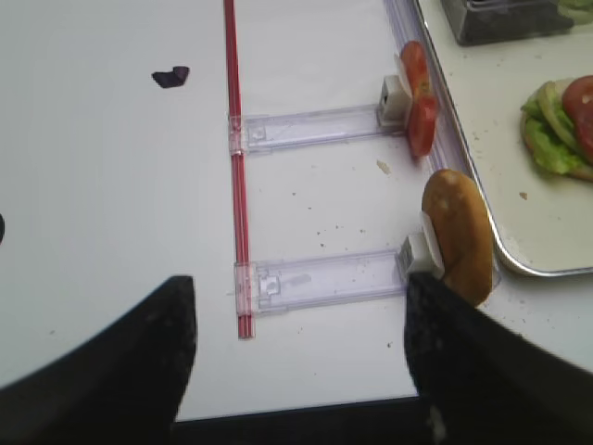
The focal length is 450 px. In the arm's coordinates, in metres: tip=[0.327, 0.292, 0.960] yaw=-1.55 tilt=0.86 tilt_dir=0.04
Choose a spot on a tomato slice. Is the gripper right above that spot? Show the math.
Tomato slice: pixel (424, 108)
Going straight down, the gripper lands at: (304, 387)
Offset right in the picture ≈ 0.094 m
Offset up in the picture ≈ 0.186 m
Picture right, in the arm's axes = (cos(yaw), sin(yaw)) = (cos(-1.55), sin(-1.55)) = (0.021, -1.000)
Picture up, in the arm's axes = (-sin(yaw), cos(yaw)) = (1.000, 0.021)
Move = offset right × picture right + offset up × picture up = 0.094 × (0.021, -1.000) + 0.186 × (1.000, 0.021) = (0.188, -0.090) m
New position = tip + move = (0.327, 0.292) + (0.188, -0.090) = (0.515, 0.202) m
Distance to move = √(0.188² + (-0.090)²) = 0.208 m
Lined up (within 0.02 m)? 0.208 ≥ 0.02, so no
